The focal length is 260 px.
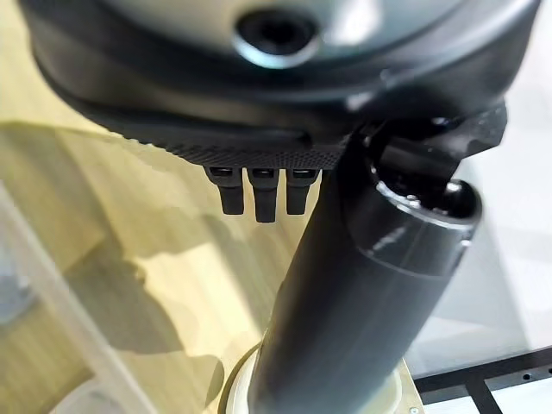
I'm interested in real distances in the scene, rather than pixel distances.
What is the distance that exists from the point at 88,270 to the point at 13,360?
0.283ft

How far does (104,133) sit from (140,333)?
0.112 metres

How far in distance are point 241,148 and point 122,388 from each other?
132mm

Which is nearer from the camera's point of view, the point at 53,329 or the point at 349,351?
the point at 349,351

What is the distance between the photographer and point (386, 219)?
0.172 ft

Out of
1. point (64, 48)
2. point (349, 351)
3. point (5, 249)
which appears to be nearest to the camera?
point (64, 48)

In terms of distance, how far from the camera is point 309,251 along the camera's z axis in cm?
7.0

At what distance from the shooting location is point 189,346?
0.500 ft

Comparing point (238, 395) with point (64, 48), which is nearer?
point (64, 48)

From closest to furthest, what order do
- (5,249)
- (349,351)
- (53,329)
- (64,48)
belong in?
(64,48) → (349,351) → (5,249) → (53,329)

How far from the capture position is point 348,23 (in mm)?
38

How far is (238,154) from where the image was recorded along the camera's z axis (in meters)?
0.065

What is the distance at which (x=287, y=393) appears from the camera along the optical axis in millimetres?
86

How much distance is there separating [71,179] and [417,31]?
0.154m

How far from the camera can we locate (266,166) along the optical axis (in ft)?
0.249

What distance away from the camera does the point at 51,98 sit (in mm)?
124

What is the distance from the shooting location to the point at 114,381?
0.396ft

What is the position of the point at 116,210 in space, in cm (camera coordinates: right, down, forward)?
(-9.3, -0.4, 14.2)

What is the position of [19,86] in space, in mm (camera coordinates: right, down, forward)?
(-118, -57, 111)

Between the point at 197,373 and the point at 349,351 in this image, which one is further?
the point at 197,373

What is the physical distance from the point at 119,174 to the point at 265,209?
8.5 centimetres

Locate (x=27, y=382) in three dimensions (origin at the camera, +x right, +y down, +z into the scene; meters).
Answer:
(-0.151, 0.095, 0.147)

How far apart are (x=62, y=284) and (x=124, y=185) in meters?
0.060
